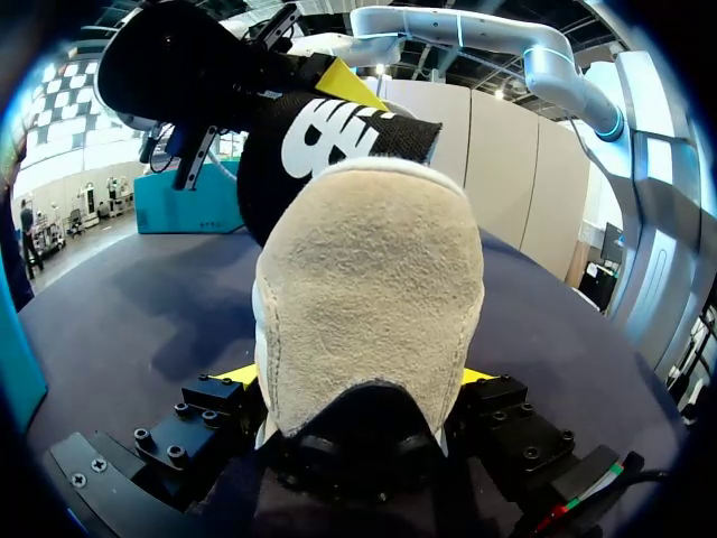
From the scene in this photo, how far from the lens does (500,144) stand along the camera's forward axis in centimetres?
170.9

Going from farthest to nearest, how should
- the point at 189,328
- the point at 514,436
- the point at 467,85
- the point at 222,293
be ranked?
the point at 467,85
the point at 222,293
the point at 189,328
the point at 514,436

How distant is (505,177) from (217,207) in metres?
2.398

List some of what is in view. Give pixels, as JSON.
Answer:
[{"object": "insole", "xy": [335, 135]}]

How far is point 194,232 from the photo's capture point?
0.399m

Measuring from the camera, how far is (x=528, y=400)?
0.376 ft

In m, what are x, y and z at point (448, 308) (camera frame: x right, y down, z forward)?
(0.026, 0.010, 0.063)

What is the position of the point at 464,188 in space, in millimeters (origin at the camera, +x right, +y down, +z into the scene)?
(1021, -809, 1971)

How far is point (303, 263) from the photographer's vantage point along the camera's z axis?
0.202 ft

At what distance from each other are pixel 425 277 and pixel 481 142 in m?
2.387

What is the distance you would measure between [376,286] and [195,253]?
0.355 meters

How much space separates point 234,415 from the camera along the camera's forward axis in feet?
0.204

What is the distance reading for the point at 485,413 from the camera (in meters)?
0.062

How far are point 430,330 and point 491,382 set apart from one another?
4.6cm

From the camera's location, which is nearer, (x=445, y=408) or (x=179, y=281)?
(x=445, y=408)

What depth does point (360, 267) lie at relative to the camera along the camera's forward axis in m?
0.060

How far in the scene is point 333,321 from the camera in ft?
0.198

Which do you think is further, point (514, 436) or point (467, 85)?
point (467, 85)
